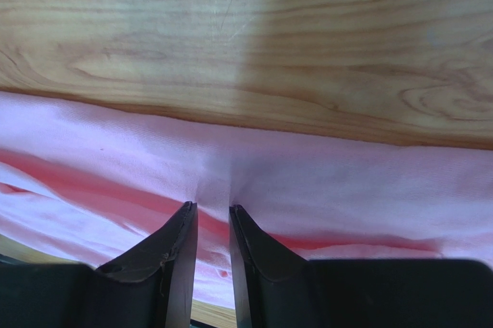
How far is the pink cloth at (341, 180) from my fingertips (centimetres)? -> approx. 6.0 cm
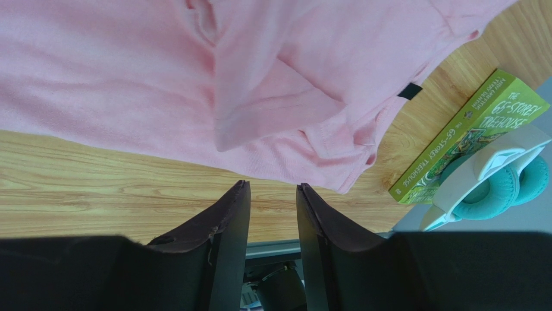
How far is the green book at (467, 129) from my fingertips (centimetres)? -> approx. 29.4 cm
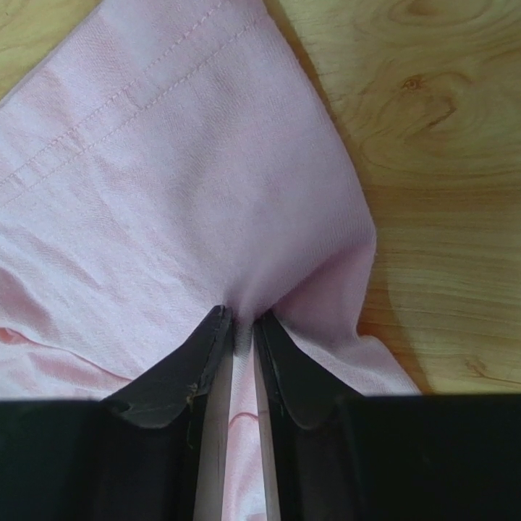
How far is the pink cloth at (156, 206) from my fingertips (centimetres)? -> approx. 4.3 cm
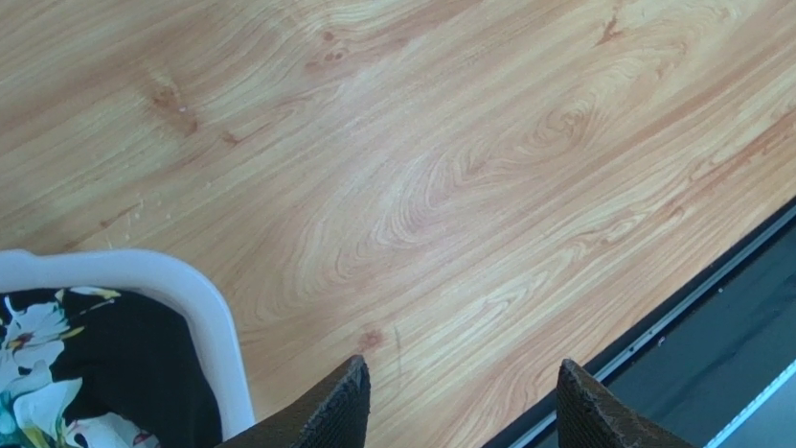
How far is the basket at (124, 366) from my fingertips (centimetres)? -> approx. 12.3 cm
